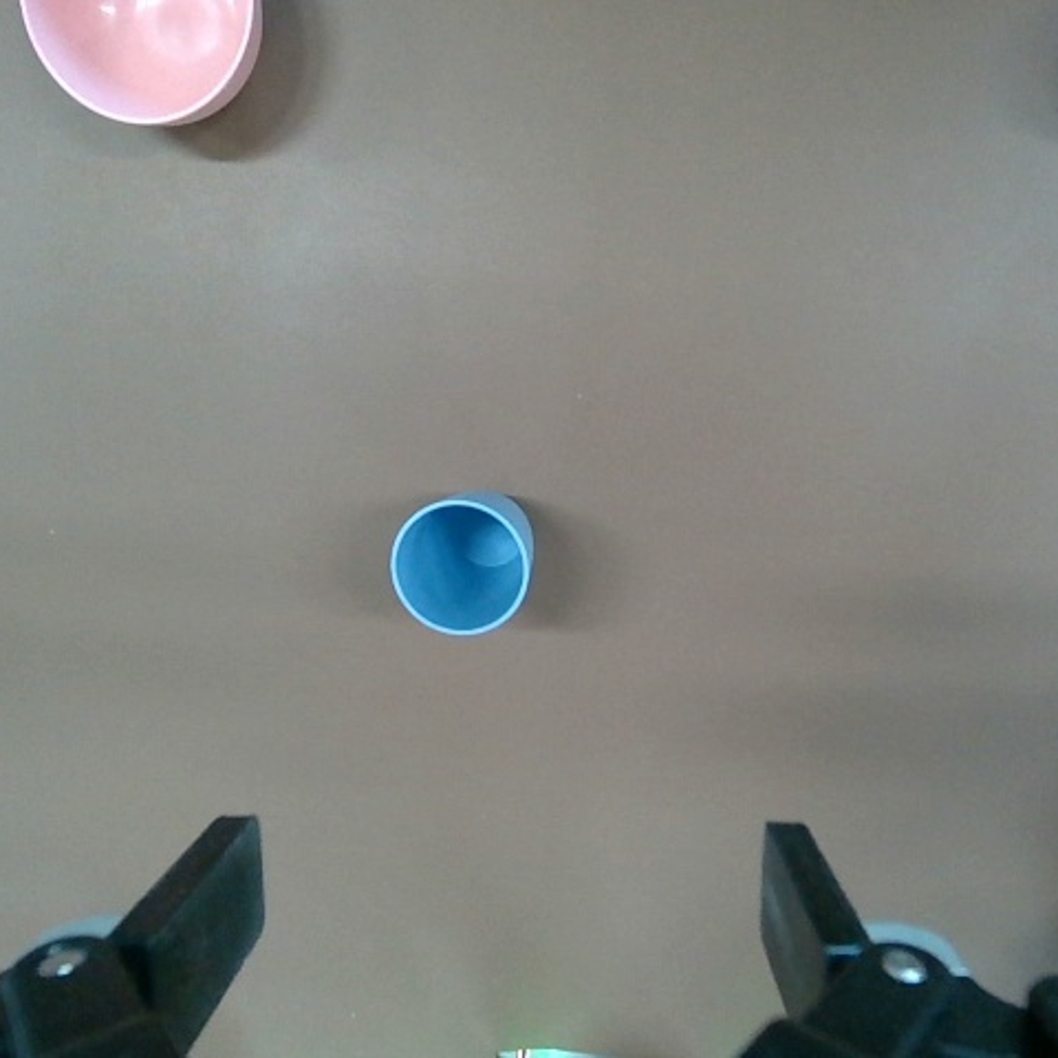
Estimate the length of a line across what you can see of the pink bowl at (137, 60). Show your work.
True size ≈ 12.2 cm
Opposite edges: (42, 62), (254, 62)
Size in the image = 254 - 42 = 212 px
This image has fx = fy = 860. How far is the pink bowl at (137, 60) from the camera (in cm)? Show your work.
Distance = focal length * true size / size in the image = 860 * 12.2 / 212 = 49.5 cm
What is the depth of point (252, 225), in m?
0.55
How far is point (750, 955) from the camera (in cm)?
64.3
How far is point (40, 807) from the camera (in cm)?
65.1
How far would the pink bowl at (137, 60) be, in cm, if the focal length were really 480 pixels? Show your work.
Distance = focal length * true size / size in the image = 480 * 12.2 / 212 = 27.6 cm
